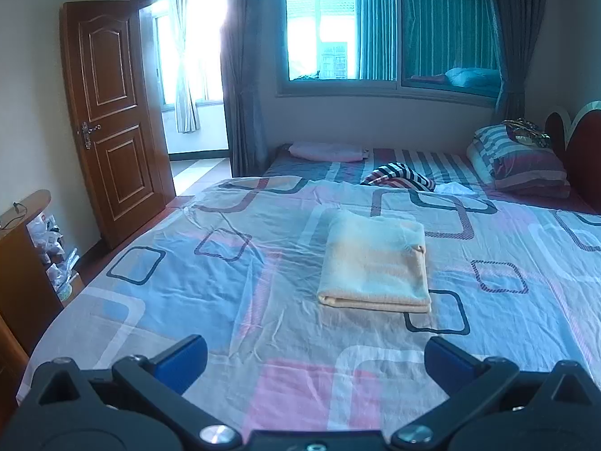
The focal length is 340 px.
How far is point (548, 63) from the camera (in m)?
1.680
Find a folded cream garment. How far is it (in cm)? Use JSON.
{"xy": [376, 265], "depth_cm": 58.7}
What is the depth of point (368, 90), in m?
2.123
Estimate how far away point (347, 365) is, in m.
0.431
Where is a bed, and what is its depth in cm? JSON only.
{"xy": [218, 296], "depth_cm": 54.4}
